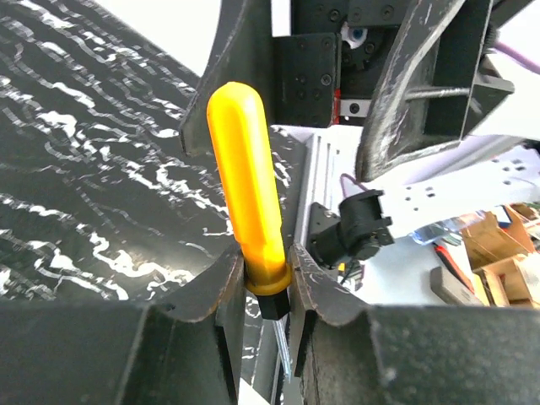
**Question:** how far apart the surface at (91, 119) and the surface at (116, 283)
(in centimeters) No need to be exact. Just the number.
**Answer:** 23

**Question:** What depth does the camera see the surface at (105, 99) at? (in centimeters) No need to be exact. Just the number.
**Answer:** 47

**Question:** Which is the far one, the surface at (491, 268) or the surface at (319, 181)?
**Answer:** surface at (491, 268)

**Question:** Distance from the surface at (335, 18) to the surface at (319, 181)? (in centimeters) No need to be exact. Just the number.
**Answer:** 52

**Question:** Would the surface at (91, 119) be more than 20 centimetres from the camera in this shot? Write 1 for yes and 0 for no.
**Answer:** 1

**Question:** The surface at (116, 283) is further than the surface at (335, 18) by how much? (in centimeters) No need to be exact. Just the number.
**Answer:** 19

